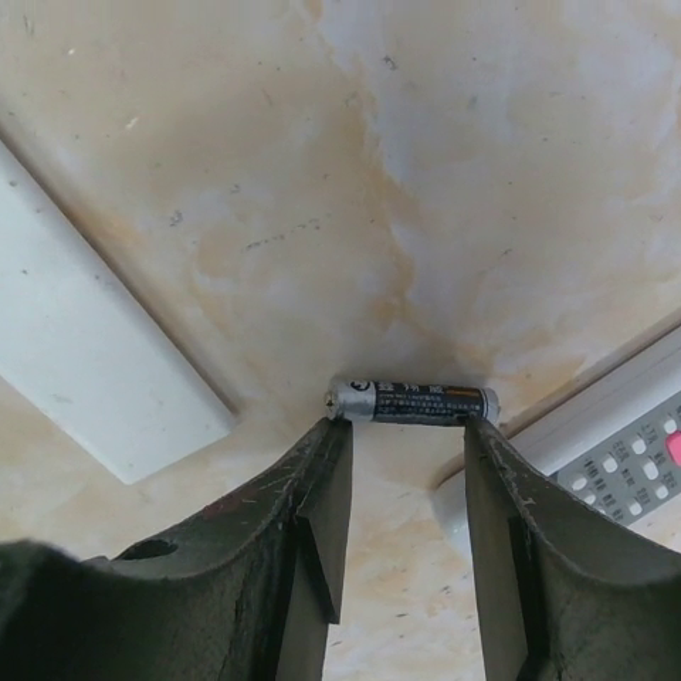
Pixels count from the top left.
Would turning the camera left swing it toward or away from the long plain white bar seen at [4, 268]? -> toward
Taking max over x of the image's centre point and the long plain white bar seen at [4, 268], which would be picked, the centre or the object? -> the centre
